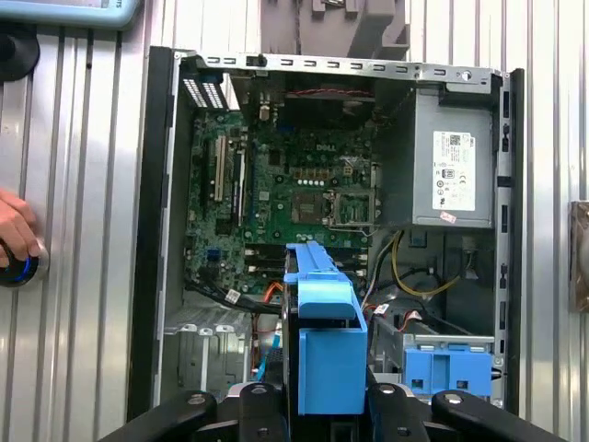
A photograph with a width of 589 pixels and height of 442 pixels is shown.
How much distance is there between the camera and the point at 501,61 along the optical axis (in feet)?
1.750

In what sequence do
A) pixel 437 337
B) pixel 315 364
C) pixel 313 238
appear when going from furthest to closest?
1. pixel 313 238
2. pixel 437 337
3. pixel 315 364

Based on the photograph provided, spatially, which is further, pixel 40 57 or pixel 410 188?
pixel 40 57

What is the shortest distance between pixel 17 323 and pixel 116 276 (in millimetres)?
146

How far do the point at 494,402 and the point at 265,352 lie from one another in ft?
0.795

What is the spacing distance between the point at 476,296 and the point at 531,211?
0.218 metres

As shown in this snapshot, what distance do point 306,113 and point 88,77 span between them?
33.8 cm

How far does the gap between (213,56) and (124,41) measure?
265mm

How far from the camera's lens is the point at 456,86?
350mm

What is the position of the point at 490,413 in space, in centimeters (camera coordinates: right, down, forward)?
(5.5, 5.2, 10.0)

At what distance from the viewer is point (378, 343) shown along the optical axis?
42.2 centimetres

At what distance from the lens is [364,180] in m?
0.495

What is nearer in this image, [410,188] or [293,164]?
[410,188]

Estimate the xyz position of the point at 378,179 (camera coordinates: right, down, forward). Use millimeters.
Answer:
(115, -62, 489)

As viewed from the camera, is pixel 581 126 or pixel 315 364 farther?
pixel 581 126

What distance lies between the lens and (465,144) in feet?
1.180

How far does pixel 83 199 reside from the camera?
504mm

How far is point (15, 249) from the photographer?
0.447 meters

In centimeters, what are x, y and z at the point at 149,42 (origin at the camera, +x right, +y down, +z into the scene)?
(-20.5, -26.2, 51.9)

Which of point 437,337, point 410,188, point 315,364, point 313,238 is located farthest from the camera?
point 313,238

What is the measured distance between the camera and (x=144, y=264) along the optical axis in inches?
12.93

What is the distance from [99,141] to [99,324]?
254 millimetres

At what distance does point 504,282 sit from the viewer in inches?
13.56
